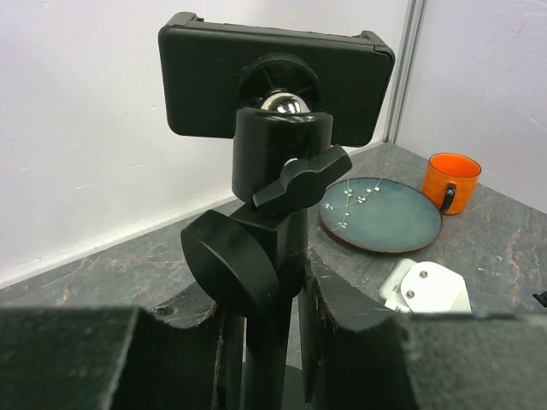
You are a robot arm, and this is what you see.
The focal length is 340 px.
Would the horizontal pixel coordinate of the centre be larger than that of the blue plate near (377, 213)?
No
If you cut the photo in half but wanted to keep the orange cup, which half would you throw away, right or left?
Left
